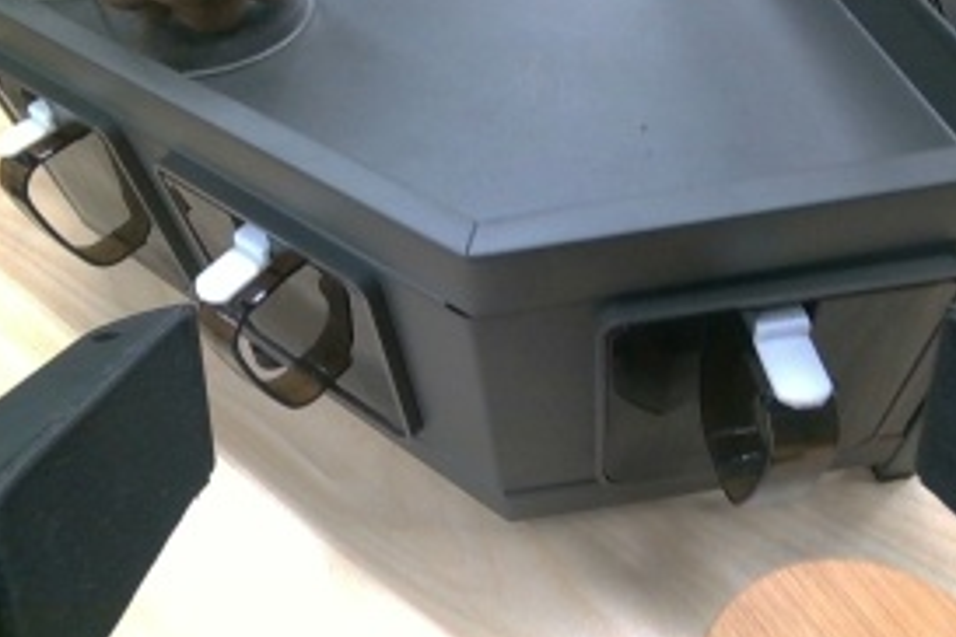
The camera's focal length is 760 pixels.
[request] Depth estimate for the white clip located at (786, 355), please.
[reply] About 15 cm.
